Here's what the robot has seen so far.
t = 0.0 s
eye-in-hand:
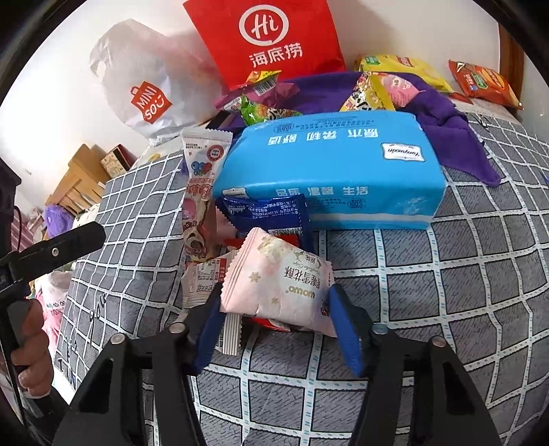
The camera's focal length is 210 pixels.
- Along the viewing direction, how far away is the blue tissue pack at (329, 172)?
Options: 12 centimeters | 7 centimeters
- 12 centimeters
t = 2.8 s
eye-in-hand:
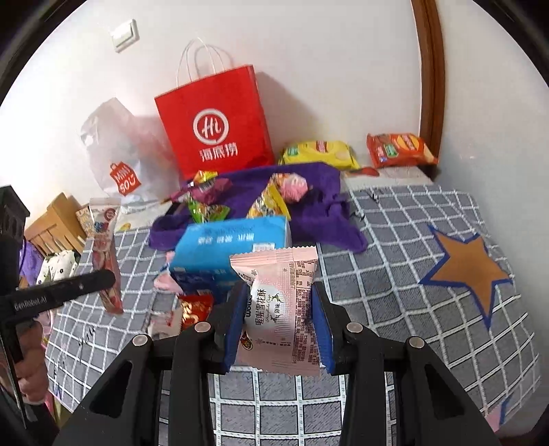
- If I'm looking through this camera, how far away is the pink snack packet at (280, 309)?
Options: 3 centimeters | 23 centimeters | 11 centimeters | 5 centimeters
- 11 centimeters
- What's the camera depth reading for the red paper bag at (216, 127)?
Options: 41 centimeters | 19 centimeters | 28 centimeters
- 41 centimeters
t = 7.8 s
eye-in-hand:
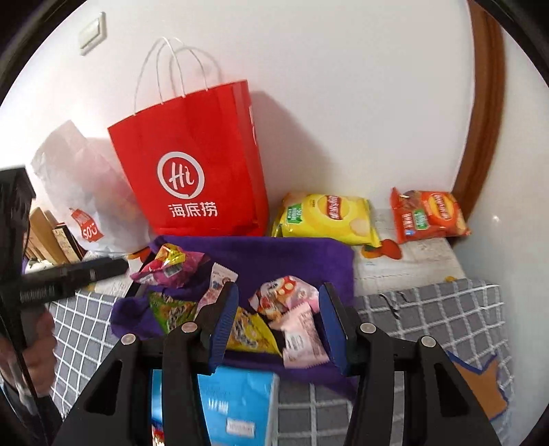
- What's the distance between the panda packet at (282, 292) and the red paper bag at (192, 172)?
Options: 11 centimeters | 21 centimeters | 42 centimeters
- 21 centimeters
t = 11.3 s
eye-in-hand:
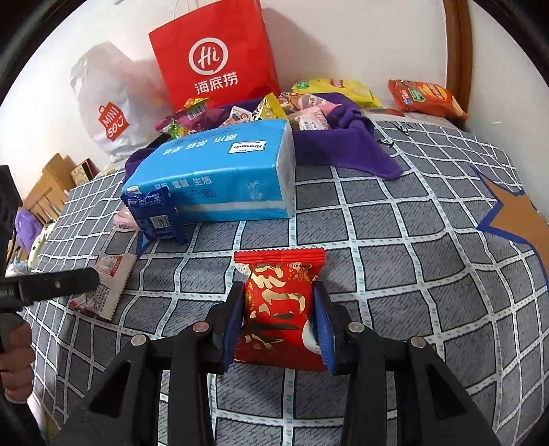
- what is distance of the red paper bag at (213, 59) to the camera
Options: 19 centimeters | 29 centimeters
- 29 centimeters
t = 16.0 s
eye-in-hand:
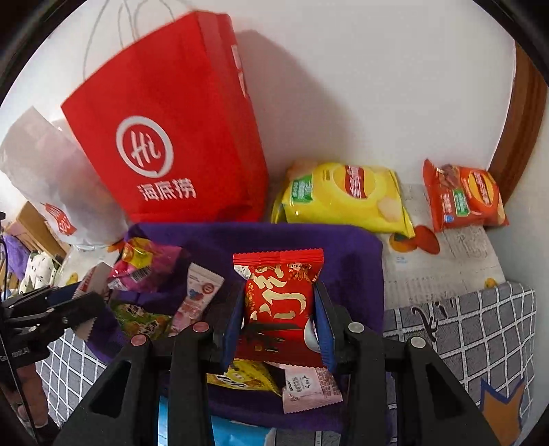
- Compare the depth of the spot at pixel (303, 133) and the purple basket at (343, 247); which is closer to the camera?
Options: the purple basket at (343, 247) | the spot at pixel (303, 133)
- the purple basket at (343, 247)
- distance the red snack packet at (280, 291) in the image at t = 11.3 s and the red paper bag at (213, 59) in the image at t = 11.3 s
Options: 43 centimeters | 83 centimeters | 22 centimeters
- 43 centimeters
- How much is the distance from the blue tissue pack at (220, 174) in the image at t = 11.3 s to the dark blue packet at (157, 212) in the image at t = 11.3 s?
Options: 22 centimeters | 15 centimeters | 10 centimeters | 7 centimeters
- 7 centimeters
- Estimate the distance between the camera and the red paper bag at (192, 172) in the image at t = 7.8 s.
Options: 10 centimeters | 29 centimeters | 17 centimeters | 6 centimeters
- 29 centimeters
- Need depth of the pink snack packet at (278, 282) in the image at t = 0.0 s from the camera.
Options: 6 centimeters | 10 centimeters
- 10 centimeters
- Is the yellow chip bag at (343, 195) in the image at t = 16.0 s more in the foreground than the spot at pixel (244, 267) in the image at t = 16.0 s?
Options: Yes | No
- No
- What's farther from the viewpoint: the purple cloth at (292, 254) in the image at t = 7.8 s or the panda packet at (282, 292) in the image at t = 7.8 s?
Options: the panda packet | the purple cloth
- the purple cloth
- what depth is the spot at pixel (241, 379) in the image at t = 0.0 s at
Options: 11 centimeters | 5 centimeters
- 11 centimeters
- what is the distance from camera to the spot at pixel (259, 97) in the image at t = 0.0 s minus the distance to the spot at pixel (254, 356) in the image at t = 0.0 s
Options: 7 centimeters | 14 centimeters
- 14 centimeters
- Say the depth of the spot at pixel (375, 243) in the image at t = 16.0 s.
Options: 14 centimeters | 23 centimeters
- 23 centimeters
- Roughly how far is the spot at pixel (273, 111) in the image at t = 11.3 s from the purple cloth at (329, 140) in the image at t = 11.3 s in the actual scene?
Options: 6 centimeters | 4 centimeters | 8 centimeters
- 8 centimeters
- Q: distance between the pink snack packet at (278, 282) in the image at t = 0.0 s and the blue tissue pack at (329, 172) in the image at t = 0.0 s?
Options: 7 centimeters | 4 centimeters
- 7 centimeters
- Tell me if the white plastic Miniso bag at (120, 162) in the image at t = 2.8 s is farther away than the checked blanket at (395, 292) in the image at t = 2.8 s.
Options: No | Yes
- Yes
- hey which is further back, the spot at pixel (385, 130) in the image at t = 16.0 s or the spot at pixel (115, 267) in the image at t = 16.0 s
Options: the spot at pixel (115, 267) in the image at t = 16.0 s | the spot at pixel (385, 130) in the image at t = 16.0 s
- the spot at pixel (385, 130) in the image at t = 16.0 s
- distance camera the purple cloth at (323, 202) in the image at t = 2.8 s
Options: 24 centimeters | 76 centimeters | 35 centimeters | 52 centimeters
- 35 centimeters
